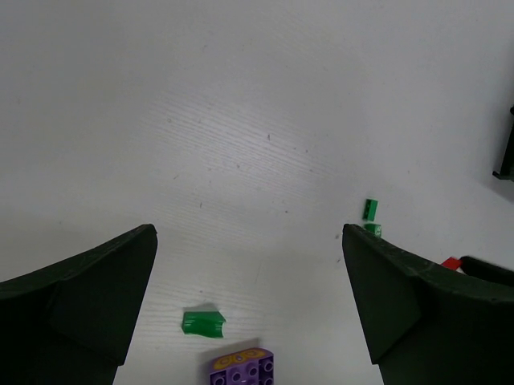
1. how far forward must the claw go to be level with the glossy green square brick at (370, 208)
No need to be exact.
5 inches
2. How should I move, left or right, to get my gripper in line with the glossy green square brick at (370, 208)?
right
3. Is the gap between the fingertips and the purple lego smaller than 4 inches? (yes/no)
no
